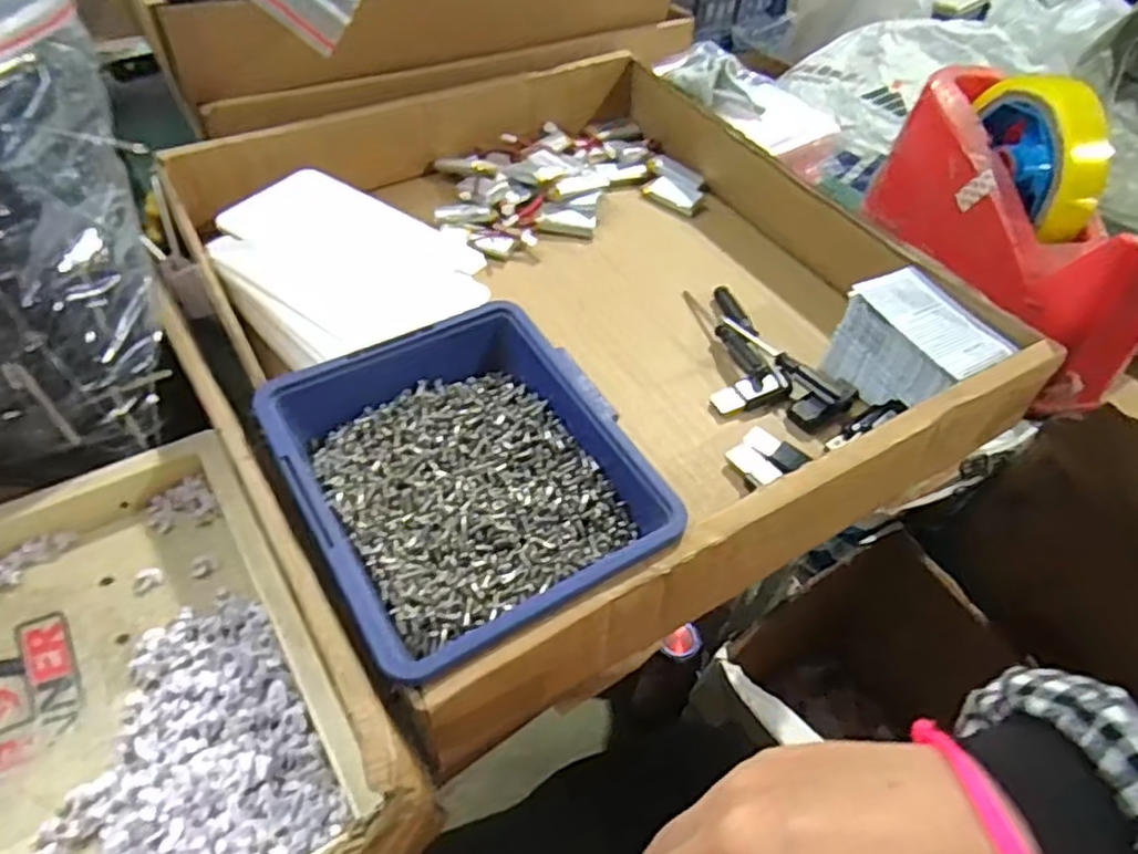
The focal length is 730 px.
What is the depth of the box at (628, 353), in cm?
41.1
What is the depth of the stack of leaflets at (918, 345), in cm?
38.5
